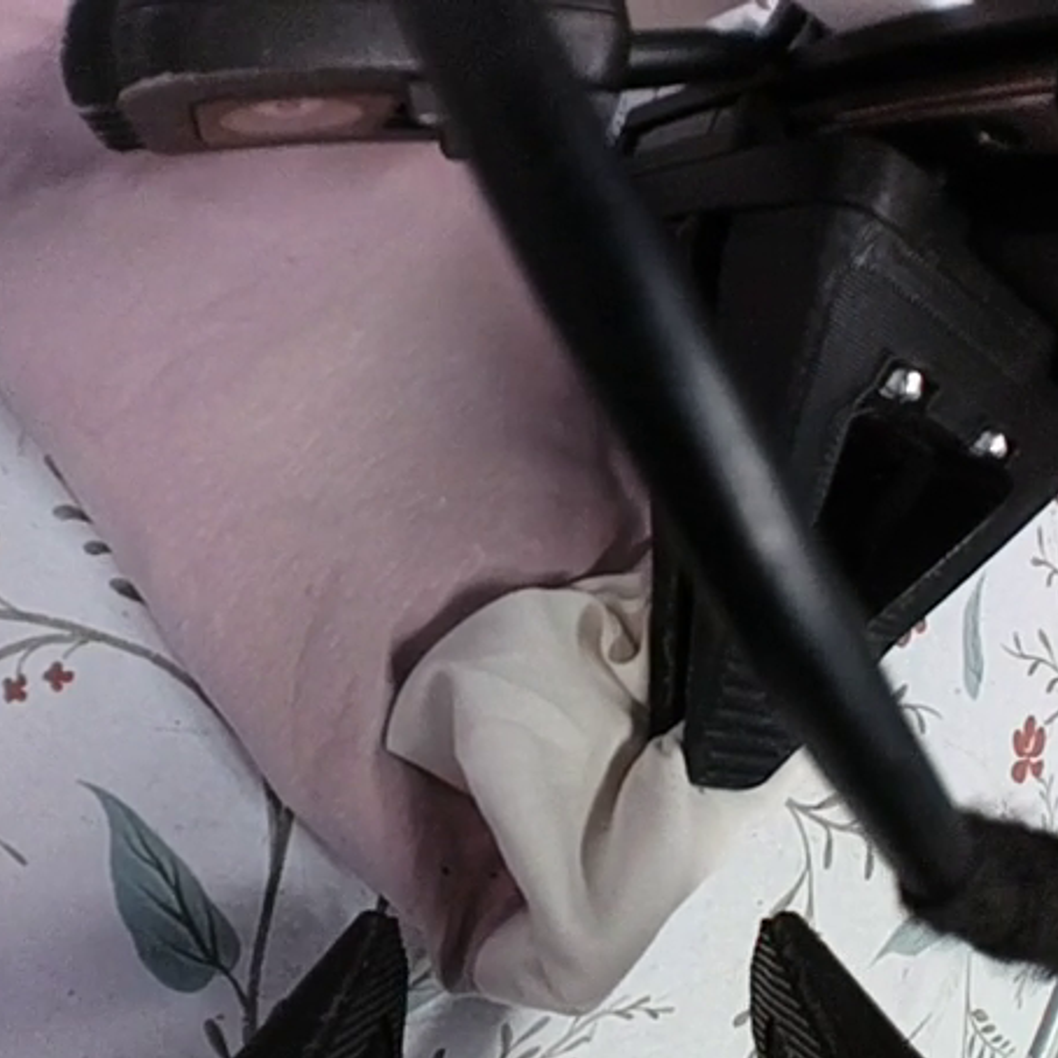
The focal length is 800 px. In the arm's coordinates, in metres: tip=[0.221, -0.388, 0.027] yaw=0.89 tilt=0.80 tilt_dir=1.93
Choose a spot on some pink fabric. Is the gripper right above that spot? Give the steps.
Pink fabric: at (287, 367)
Going straight down, the gripper lands at: (581, 950)
Gap right in the picture ≈ -0.040 m
Gap up in the picture ≈ 0.080 m
Picture right, in the arm's axes = (cos(yaw), sin(yaw)) = (cos(0.89), sin(0.89)) = (0.629, 0.777)
Picture up, in the arm's axes = (-sin(yaw), cos(yaw)) = (-0.777, 0.629)
Move = gap right · picture right + gap up · picture up = -0.040 · (0.629, 0.777) + 0.080 · (-0.777, 0.629) = (-0.087, 0.019) m
New position = tip + move = (0.221, -0.388) + (-0.087, 0.019) = (0.134, -0.369) m
Length of the move = √((-0.087)² + 0.019²) = 0.089 m
Lined up (within 0.02 m)? 0.089 ≥ 0.02, so no
